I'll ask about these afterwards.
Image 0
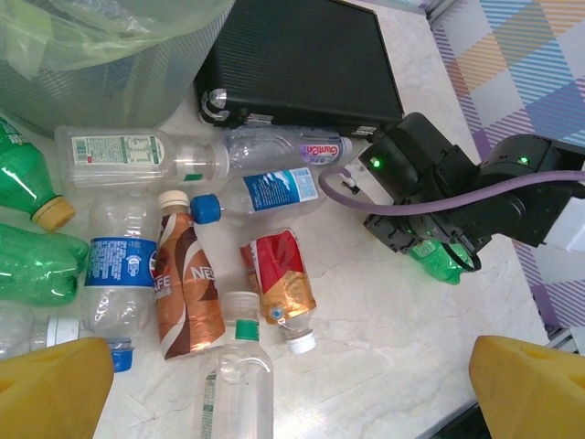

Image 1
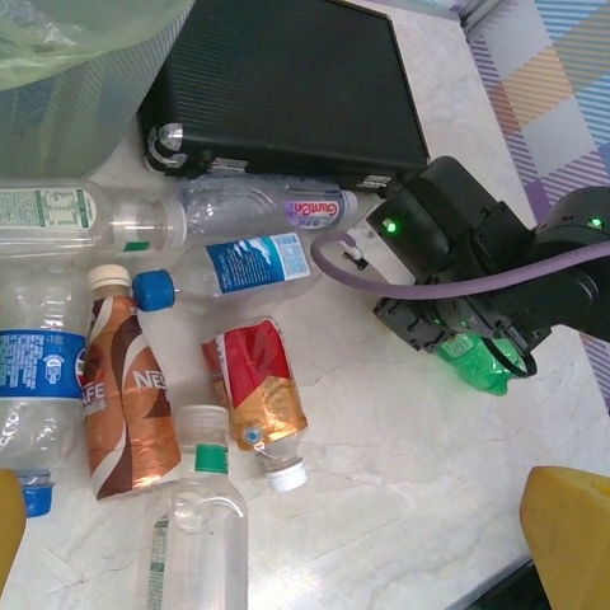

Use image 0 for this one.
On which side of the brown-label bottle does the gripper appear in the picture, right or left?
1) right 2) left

1

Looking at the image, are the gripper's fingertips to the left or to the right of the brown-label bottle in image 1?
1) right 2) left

1

